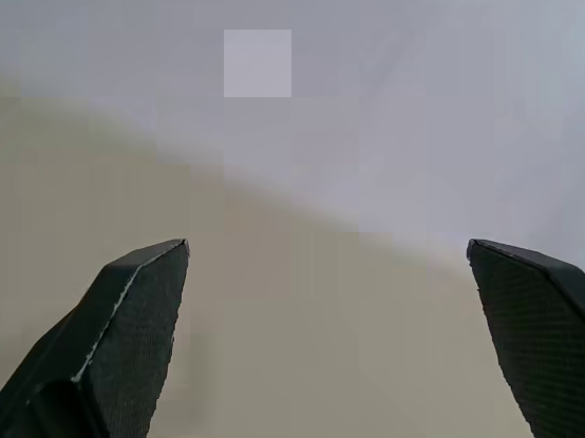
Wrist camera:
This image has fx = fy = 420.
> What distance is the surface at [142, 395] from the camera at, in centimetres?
The depth is 7.4 centimetres.
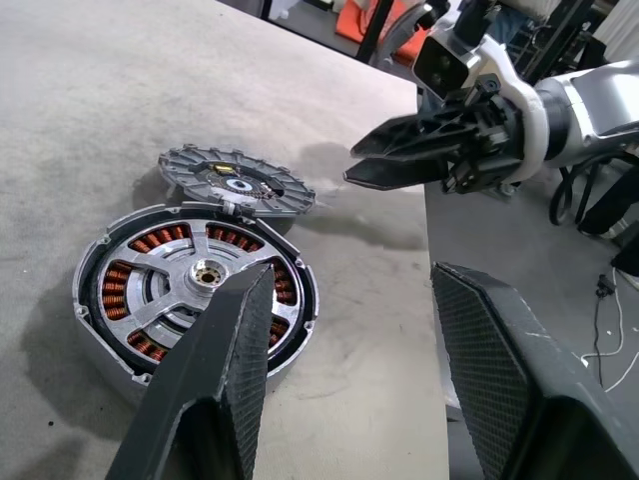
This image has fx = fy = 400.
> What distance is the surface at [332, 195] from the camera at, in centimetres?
The depth is 26.8 centimetres.
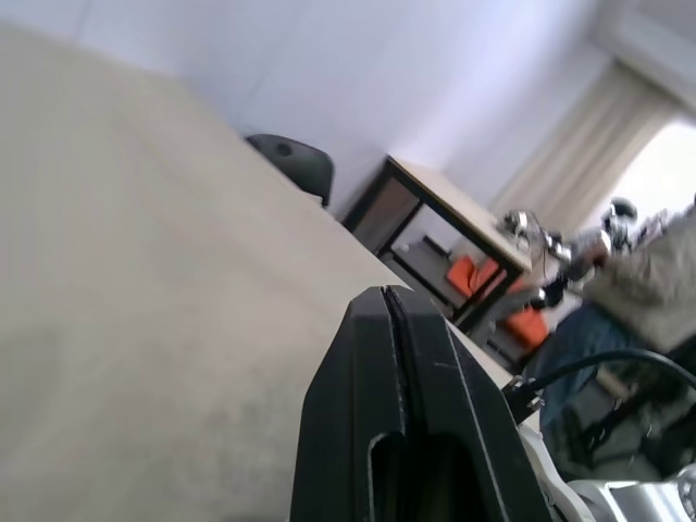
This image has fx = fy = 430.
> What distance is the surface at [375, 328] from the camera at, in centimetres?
The depth is 7.6 centimetres.
